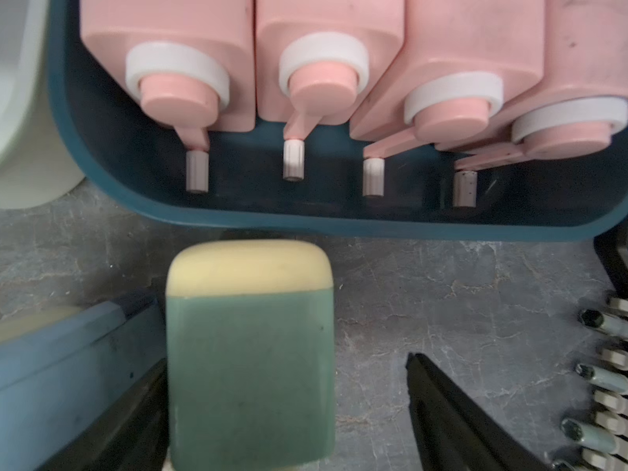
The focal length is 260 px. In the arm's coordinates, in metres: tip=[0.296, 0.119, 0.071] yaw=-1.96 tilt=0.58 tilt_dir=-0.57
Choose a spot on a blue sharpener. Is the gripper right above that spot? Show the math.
Blue sharpener: pixel (22, 375)
Going straight down, the gripper lands at: (292, 378)
Gap right in the image ≈ -0.075 m
Gap up in the image ≈ 0.010 m
Image right, in the arm's axes = (cos(yaw), sin(yaw)) = (cos(-1.96), sin(-1.96)) = (-0.379, -0.925)
Image up, in the arm's axes = (-sin(yaw), cos(yaw)) = (0.925, -0.379)
Move = gap right · image right + gap up · image up = -0.075 · (-0.379, -0.925) + 0.010 · (0.925, -0.379) = (0.038, 0.066) m
New position = tip + move = (0.296, 0.119) + (0.038, 0.066) = (0.334, 0.185) m
Length of the move = √(0.038² + 0.066²) = 0.076 m
Lined up (within 0.02 m)? 0.076 ≥ 0.02, so no
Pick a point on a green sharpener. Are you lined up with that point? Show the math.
Green sharpener: pixel (250, 354)
Going straight down, the gripper lands at: (292, 378)
Gap right in the image ≈ -0.014 m
Gap up in the image ≈ 0.014 m
Image right, in the arm's axes = (cos(yaw), sin(yaw)) = (cos(-1.96), sin(-1.96)) = (-0.379, -0.925)
Image up, in the arm's axes = (-sin(yaw), cos(yaw)) = (0.925, -0.379)
Move = gap right · image right + gap up · image up = -0.014 · (-0.379, -0.925) + 0.014 · (0.925, -0.379) = (0.018, 0.008) m
New position = tip + move = (0.296, 0.119) + (0.018, 0.008) = (0.314, 0.127) m
Length of the move = √(0.018² + 0.008²) = 0.01970 m
Lined up (within 0.02 m)? 0.01970 < 0.02, so yes
